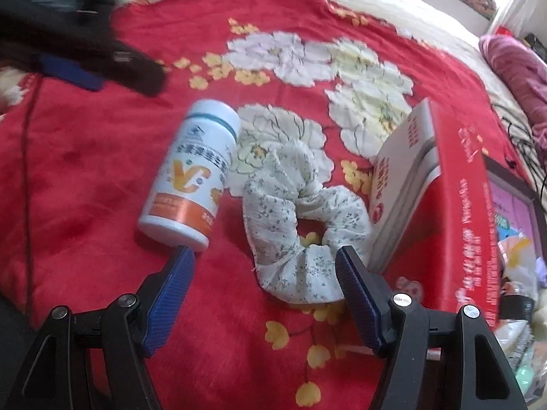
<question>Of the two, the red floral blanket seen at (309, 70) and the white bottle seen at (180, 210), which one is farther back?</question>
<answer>the red floral blanket</answer>
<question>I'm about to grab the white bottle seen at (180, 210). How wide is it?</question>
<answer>1.7 in</answer>
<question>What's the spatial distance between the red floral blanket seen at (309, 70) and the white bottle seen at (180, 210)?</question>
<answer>10.3 in</answer>
